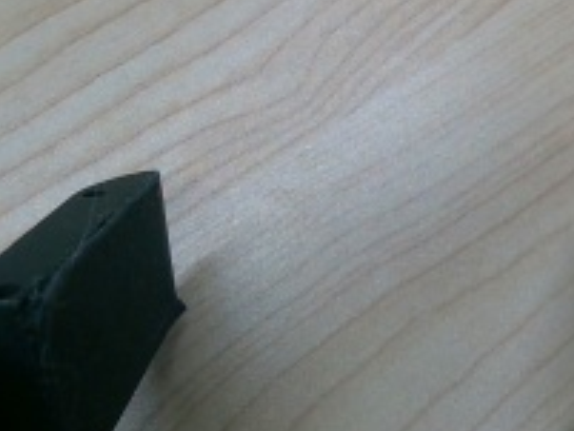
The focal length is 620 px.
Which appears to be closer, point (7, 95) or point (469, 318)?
point (469, 318)

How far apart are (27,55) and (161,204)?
6.5 centimetres

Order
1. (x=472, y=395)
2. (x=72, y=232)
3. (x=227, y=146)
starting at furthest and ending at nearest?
(x=227, y=146) → (x=472, y=395) → (x=72, y=232)

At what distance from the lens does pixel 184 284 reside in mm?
112

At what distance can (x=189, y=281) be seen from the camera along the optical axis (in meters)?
0.11

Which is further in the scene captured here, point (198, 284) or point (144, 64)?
point (144, 64)

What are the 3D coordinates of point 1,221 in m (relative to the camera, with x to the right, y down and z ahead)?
(-0.051, 0.001, 0.121)

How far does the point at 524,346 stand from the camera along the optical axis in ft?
0.33

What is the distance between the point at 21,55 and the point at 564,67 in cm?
11.2

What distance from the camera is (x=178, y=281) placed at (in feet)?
0.37

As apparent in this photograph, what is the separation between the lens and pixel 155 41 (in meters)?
0.14

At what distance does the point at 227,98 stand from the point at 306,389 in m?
0.06

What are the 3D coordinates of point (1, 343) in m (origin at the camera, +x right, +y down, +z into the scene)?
(-0.027, 0.012, 0.062)

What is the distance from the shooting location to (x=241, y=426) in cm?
10.0

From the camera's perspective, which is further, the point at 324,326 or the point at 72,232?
the point at 324,326

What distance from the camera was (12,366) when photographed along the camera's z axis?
2.47 inches

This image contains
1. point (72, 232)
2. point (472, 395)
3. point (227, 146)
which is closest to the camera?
point (72, 232)

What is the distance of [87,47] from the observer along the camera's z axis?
0.14 metres

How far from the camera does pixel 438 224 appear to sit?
4.32 inches

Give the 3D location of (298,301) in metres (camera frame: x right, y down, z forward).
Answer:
(0.002, 0.015, 0.108)

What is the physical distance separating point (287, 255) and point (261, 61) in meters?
0.04

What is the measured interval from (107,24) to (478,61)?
0.08 meters
